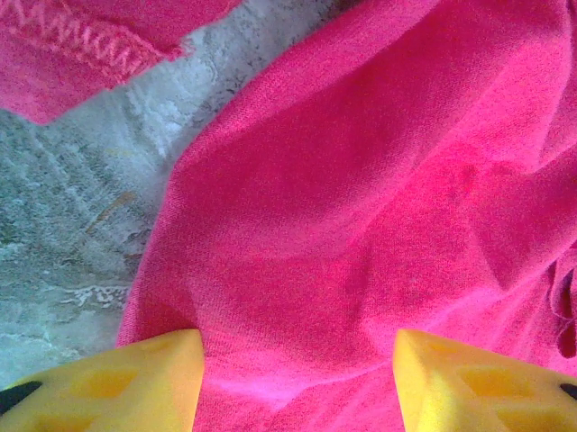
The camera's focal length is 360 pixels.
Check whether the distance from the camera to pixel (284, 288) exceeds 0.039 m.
Yes.
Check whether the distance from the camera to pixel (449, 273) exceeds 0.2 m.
No.
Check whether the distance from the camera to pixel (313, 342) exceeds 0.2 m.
No.
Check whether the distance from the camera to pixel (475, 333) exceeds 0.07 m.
Yes.
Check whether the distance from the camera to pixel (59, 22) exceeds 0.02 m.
Yes.
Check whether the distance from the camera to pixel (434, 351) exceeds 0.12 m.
No.
